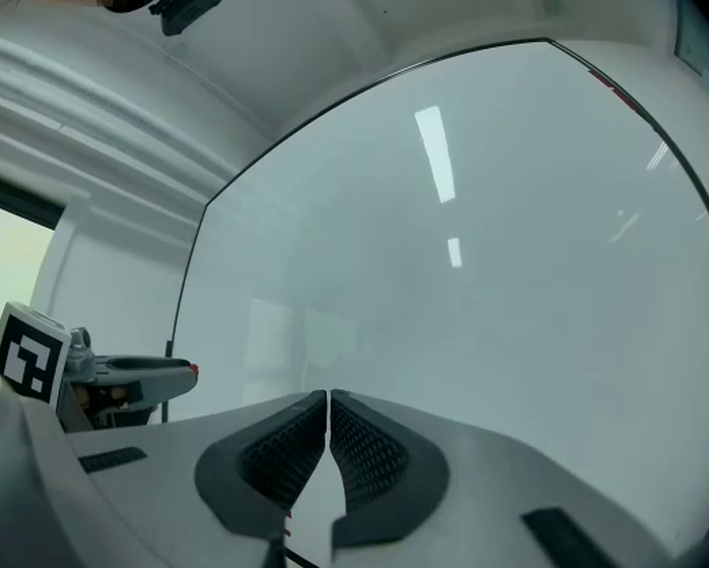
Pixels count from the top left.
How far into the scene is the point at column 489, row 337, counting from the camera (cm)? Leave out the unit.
16.1
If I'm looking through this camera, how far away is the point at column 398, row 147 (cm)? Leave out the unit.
27.6
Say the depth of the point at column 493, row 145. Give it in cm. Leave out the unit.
20.5
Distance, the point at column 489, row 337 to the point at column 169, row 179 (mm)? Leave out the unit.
1489
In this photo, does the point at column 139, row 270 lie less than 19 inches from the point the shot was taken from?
No.
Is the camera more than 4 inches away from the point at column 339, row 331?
Yes.
